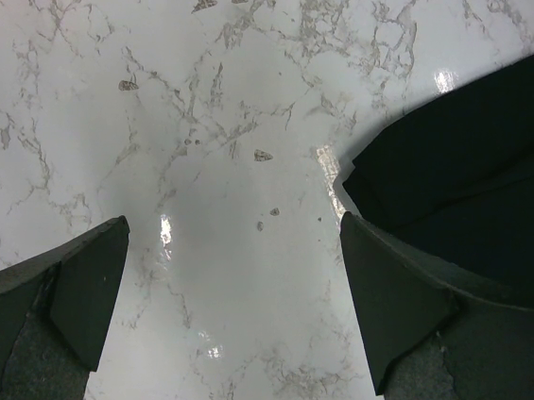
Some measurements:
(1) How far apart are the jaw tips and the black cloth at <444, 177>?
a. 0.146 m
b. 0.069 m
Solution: a.
